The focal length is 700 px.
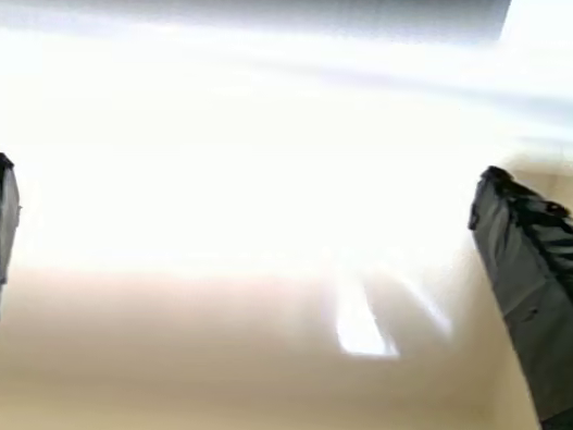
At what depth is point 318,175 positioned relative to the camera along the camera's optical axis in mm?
385

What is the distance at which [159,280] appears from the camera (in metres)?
0.381

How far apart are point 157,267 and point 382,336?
0.469 ft

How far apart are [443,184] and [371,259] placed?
0.057 m

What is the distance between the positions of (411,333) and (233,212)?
136 millimetres

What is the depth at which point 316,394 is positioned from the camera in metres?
0.431

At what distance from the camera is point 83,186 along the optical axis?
353 mm

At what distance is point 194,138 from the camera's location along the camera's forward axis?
36.1cm

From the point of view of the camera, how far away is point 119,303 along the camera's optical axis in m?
0.379

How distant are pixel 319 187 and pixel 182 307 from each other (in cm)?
10.1

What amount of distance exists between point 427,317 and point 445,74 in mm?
219

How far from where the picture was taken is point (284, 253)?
1.295 feet

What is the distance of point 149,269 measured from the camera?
1.239ft

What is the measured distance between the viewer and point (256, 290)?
1.306 ft

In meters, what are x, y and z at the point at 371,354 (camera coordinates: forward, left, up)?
(0.430, -0.049, -0.084)

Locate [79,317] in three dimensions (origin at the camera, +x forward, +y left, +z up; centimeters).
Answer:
(37.6, 11.5, -5.7)

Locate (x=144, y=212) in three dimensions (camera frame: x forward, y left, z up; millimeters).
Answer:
(367, 77, 1)

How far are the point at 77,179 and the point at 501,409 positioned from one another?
0.291m
